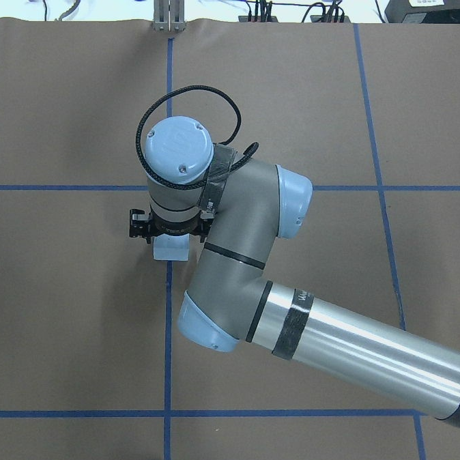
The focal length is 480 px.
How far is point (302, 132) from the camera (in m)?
0.945
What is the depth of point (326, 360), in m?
0.507
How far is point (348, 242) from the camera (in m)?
0.864
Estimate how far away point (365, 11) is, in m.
1.198
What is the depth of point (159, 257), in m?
0.840
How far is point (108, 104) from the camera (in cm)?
96.7
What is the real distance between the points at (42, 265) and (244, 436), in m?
0.446
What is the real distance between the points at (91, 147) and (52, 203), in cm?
13.7
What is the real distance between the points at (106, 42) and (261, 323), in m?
0.765
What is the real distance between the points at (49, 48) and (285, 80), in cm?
50.4
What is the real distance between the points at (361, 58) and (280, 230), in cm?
66.9
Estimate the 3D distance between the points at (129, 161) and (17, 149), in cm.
22.0
